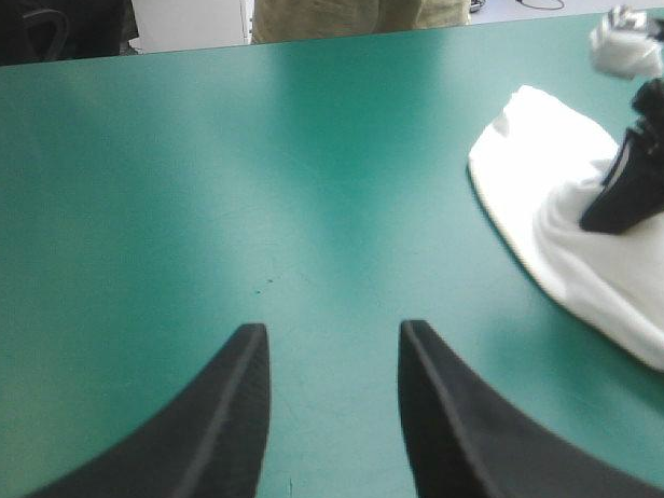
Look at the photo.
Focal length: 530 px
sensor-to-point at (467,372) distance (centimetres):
9.4
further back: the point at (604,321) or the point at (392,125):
point at (392,125)
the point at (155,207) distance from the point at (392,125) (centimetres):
25.4
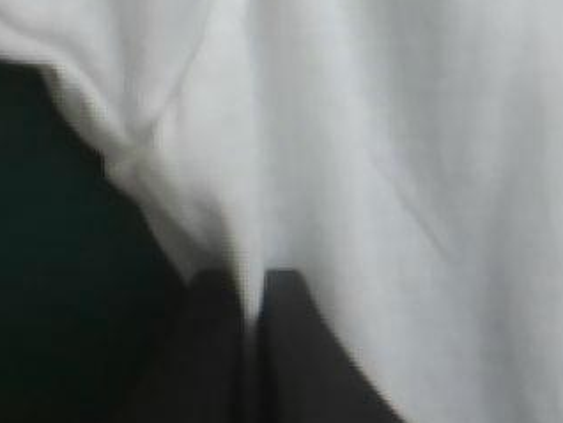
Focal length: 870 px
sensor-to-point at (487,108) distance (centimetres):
13.2
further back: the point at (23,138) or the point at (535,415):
point at (535,415)
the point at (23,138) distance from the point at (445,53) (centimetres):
6.2
